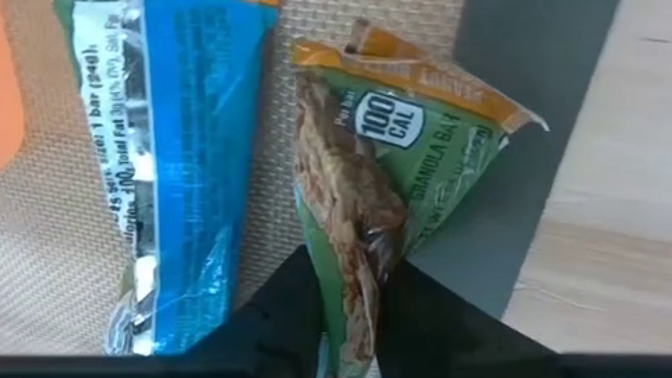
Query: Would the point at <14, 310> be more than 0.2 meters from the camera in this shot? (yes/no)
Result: no
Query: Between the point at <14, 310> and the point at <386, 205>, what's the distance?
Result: 0.141 meters
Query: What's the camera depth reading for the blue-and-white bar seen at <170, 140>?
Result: 0.086 meters
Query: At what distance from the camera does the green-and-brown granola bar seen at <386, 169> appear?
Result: 0.079 meters
